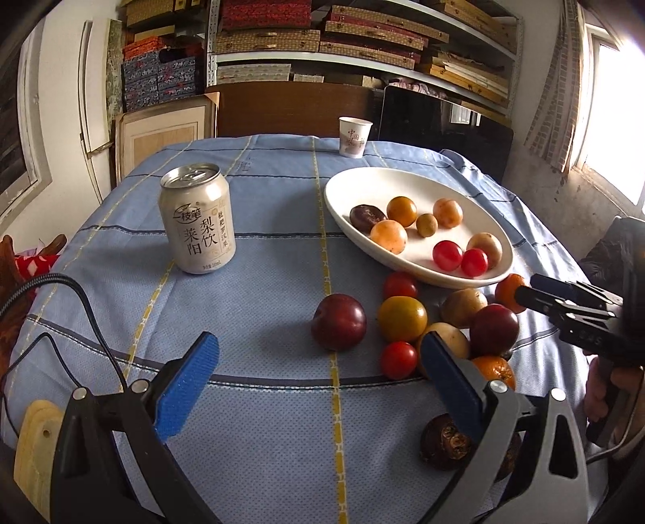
Question: Scanning the image column by column from left to right, which do you reach first, the drink can at pixel (196,197) or the paper cup at pixel (354,129)?
Answer: The drink can

Question: Starting at the camera, which would the arm touch after the longer straight move, the paper cup at pixel (354,129) or the drink can at pixel (196,197)?
Answer: The paper cup

Question: If they were matching objects, which would take up more pixels in this wrist-camera shot, the dark purple fruit at pixel (363,215) or the paper cup at pixel (354,129)?
Answer: The dark purple fruit

Question: Would the right arm have the shorter reach to the drink can at pixel (196,197), if arms stood at the photo's left and right edges?
Answer: No

